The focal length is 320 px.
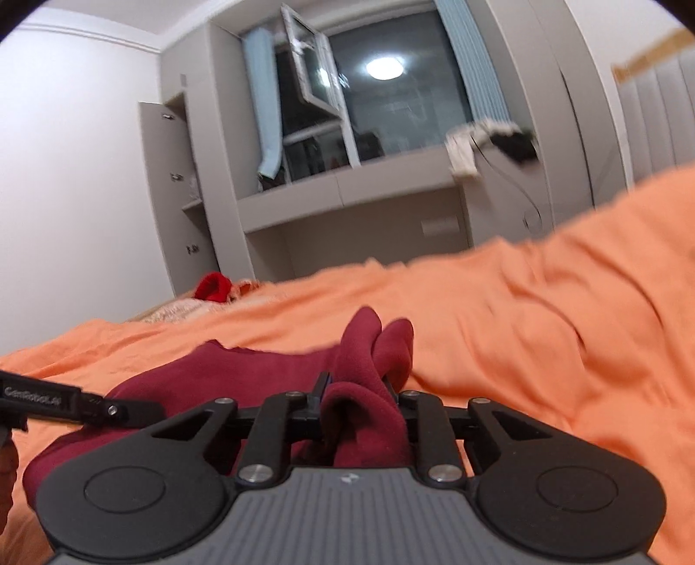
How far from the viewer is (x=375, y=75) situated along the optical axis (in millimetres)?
2193

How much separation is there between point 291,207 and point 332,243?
58.6 cm

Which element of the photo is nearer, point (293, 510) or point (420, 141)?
point (293, 510)

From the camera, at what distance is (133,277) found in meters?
1.71

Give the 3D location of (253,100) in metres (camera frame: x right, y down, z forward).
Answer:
(-0.786, -1.611, 2.114)

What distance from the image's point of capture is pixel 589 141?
1239 mm

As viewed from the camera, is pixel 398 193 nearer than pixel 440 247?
Yes

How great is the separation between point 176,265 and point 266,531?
237.5cm

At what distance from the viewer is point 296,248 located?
2470 mm

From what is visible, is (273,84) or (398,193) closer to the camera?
(398,193)

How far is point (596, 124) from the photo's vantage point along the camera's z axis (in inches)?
46.81

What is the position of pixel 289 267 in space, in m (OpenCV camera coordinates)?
(-0.492, -0.276, 2.458)

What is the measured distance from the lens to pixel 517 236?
1.53 metres

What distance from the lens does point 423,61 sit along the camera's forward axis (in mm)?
2074

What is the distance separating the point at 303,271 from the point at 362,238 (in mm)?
541

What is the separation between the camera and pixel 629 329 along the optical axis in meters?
0.20

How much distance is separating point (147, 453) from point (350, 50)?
3.02 meters

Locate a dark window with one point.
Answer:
(391, 109)
